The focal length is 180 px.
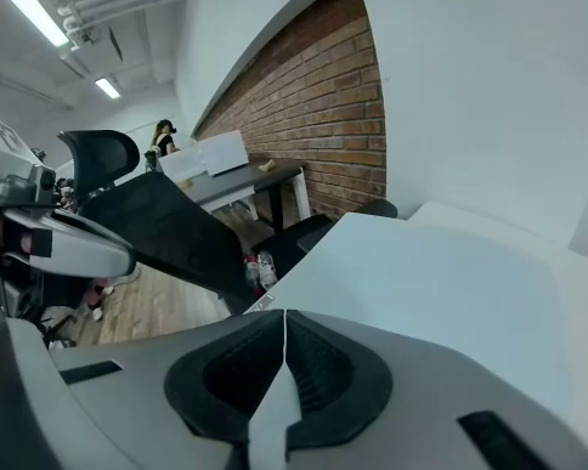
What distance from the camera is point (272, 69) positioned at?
794 mm

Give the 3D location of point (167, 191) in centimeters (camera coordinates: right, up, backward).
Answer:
(-45.3, 15.1, -56.6)

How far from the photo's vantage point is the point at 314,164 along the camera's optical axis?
0.931 metres

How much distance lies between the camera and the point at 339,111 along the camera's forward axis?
634mm

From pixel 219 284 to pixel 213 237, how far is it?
0.242 meters

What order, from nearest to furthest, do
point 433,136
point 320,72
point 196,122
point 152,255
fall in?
point 433,136 → point 152,255 → point 320,72 → point 196,122

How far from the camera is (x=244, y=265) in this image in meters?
0.733

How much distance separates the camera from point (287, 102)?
853mm

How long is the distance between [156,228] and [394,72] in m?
0.665

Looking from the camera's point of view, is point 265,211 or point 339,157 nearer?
point 339,157

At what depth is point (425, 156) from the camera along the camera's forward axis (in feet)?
1.028

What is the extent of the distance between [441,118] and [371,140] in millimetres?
370

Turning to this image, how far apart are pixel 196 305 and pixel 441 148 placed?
1.577 meters

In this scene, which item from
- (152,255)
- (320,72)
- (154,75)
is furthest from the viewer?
(154,75)

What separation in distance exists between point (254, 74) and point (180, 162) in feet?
3.055

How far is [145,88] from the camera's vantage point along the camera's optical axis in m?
3.102

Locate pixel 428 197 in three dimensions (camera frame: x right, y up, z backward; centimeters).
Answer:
(29.6, 7.9, -34.8)

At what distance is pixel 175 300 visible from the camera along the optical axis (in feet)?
4.318

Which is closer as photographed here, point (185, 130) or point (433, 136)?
point (433, 136)

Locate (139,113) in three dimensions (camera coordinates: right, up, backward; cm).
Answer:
(-409.2, 312.9, -335.5)

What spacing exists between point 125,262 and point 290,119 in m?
1.037

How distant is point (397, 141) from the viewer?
1.147 ft

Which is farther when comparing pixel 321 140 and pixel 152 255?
pixel 321 140
